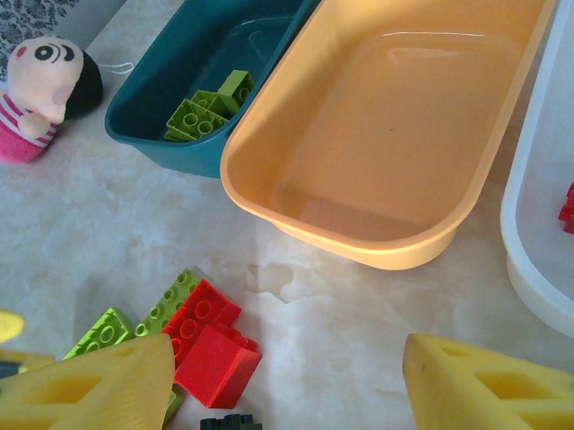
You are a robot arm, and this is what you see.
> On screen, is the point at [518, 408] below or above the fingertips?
Below
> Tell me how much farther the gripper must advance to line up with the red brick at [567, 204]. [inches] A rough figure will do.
Around 4 inches
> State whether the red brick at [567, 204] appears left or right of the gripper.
Right
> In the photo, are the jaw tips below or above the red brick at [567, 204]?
Below
